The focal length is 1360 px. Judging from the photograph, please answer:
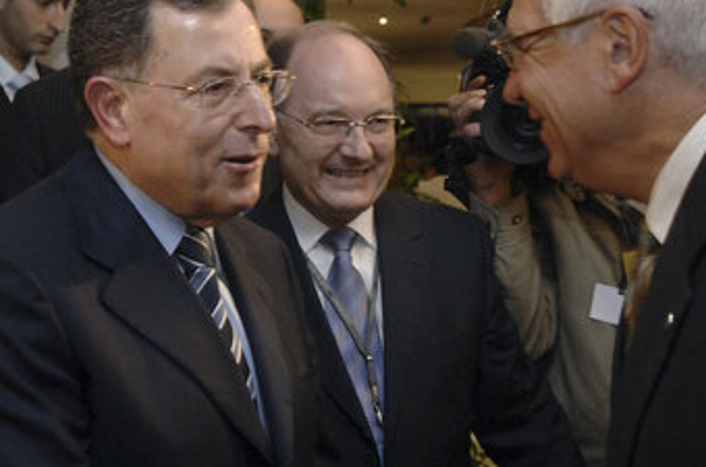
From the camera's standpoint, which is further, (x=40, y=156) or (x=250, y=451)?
(x=40, y=156)

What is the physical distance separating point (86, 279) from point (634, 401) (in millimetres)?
767

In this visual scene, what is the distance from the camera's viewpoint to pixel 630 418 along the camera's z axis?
4.89 ft

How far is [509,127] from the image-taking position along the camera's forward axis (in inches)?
108

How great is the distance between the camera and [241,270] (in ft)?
6.96

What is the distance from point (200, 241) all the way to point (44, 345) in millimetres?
357

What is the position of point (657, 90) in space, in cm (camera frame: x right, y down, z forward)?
(35, -16, 155)

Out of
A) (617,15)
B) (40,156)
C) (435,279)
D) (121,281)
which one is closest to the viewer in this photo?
(617,15)

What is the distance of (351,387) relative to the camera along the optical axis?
244 centimetres

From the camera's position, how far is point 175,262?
1.98 meters

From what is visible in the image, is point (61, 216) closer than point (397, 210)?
Yes

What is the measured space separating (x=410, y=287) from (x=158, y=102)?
767mm

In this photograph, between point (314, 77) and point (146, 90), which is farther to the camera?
point (314, 77)

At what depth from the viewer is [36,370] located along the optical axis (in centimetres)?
176

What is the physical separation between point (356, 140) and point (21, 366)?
3.34 ft

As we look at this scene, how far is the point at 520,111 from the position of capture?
275 cm

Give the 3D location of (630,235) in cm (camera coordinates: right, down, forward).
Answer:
(64, 0, 315)

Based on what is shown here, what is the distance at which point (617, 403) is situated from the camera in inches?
60.7

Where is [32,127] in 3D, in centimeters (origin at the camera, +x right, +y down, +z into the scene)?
(-75, -25, 317)

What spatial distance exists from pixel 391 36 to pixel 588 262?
13.8 meters

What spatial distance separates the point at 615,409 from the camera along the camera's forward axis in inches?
61.1

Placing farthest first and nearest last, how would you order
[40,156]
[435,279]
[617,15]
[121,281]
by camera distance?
[40,156]
[435,279]
[121,281]
[617,15]

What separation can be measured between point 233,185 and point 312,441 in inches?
15.8
